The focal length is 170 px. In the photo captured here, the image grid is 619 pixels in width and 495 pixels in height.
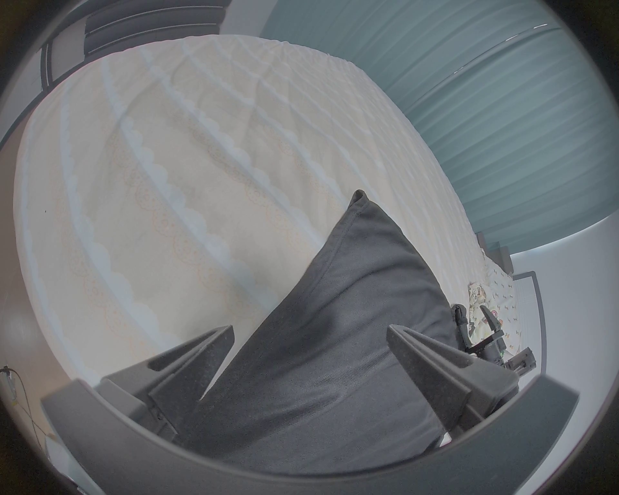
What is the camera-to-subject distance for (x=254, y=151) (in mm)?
160

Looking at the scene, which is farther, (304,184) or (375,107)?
(375,107)

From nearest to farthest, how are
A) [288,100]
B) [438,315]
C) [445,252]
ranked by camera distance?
[288,100] → [438,315] → [445,252]

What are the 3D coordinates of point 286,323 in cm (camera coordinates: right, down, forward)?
(-1.9, 6.3, 13.1)

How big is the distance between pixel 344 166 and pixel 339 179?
0.04 m

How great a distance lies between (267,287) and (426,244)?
0.35 meters

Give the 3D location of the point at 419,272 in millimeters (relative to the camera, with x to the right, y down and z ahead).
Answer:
(195, 44, 261)

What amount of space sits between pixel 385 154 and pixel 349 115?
12.2cm

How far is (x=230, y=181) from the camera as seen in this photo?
0.456 feet

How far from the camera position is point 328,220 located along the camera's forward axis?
0.608 ft

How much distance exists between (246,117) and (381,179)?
9.45 inches

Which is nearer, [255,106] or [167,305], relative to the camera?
[167,305]

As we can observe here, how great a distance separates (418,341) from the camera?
64 millimetres

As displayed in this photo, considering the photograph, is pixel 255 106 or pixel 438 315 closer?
pixel 255 106

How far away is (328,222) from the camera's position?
184 millimetres

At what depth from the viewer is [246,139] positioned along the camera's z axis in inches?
6.25

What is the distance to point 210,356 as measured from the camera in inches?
2.57

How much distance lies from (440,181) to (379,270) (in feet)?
2.48

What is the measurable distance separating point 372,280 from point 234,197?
17.6 centimetres

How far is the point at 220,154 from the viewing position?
14.0cm

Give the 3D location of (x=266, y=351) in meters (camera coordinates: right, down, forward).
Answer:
(-0.033, 0.082, 0.117)

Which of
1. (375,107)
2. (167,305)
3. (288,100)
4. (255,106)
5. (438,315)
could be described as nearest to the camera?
(167,305)

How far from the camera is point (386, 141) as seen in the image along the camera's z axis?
1.227 feet
